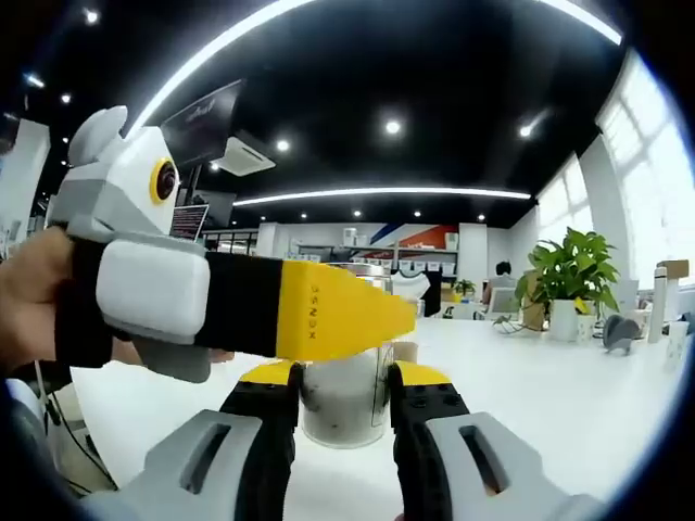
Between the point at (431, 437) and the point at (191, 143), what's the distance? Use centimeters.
Just about 98.5 centimeters.
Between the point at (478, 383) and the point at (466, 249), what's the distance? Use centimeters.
Just about 503.1 centimeters.
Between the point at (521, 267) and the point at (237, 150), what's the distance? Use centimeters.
Just about 542.5 centimeters.
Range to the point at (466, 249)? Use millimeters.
The point at (466, 249) sits about 4617 millimeters away.
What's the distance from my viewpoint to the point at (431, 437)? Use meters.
0.049 meters from the camera.
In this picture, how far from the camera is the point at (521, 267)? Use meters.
I'd estimate 3.632 meters.
